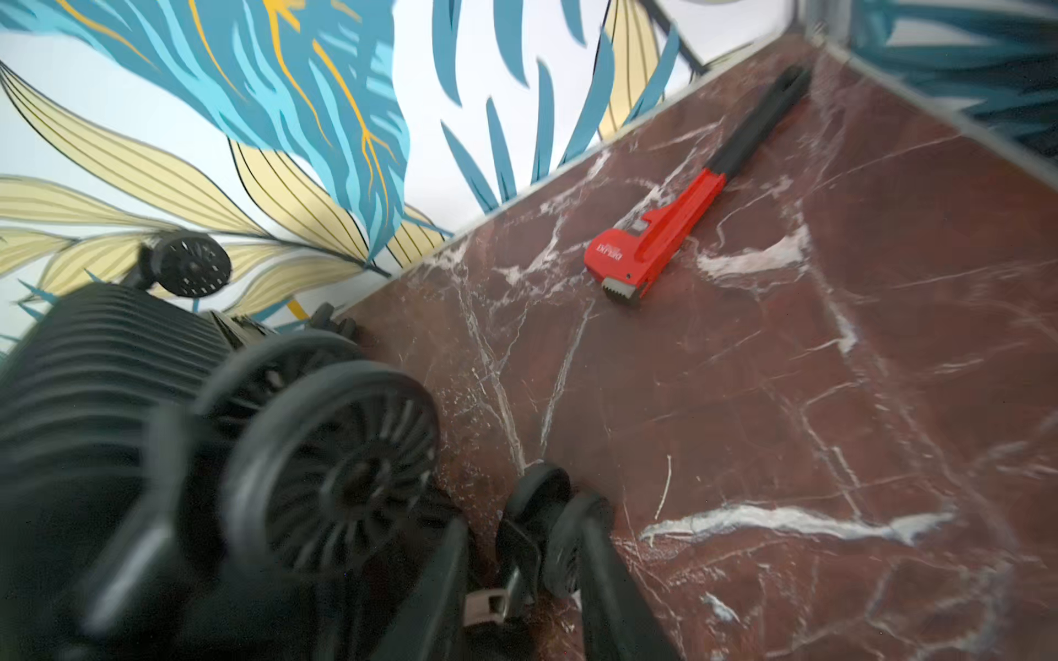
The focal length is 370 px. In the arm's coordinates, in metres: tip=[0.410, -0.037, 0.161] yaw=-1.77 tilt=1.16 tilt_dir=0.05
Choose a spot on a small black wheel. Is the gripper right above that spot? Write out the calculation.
Small black wheel: at (589, 505)
Going straight down, the gripper lands at: (657, 581)
Gap right in the picture ≈ -0.025 m
Gap up in the picture ≈ 0.033 m
Picture right, in the arm's axes = (cos(yaw), sin(yaw)) = (cos(-1.77), sin(-1.77)) = (-0.198, -0.980)
Picture up, in the arm's axes = (-sin(yaw), cos(yaw)) = (0.980, -0.198)
Move = gap right * picture right + gap up * picture up = -0.025 * (-0.198, -0.980) + 0.033 * (0.980, -0.198) = (0.037, 0.018) m
Target = tip + move = (0.410, -0.037) + (0.037, 0.018) = (0.447, -0.019) m
Length of the move = sqrt(0.037^2 + 0.018^2) = 0.041 m
Lined up (within 0.02 m)? 0.041 >= 0.02, so no
